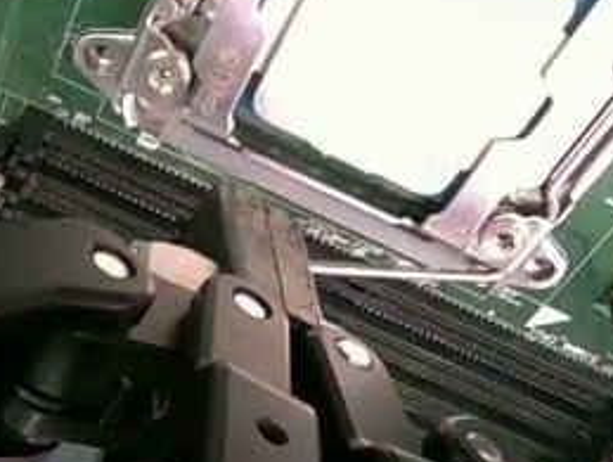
Relative to the camera, the spot at (152, 126) sits at a depth of 176 millimeters.
When the spot at (1, 228) and the spot at (124, 10) are compared by distance to the camera, the closer is the spot at (1, 228).
The direct distance between the spot at (599, 174) and the spot at (429, 193) works out to 30 millimeters.
As far as I can tell, the spot at (599, 174) is 177 millimeters from the camera.
